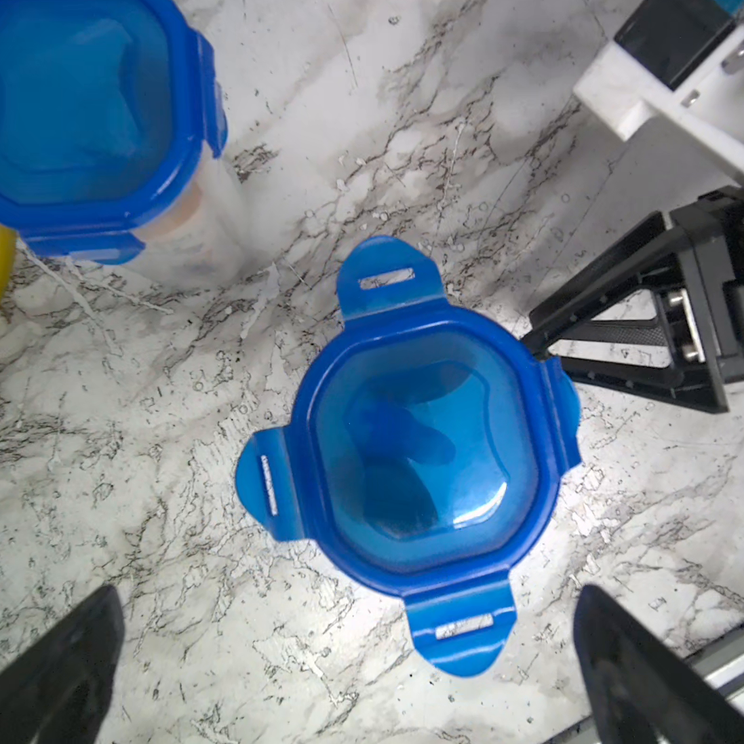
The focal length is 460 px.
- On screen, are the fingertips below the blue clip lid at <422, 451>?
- Yes.
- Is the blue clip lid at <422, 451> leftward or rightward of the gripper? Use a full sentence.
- Measured against the claw, the blue clip lid at <422, 451> lies right.
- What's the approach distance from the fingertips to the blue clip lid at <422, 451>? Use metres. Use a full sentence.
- The forward distance from the fingertips along the tool axis to the blue clip lid at <422, 451> is 0.044 metres.
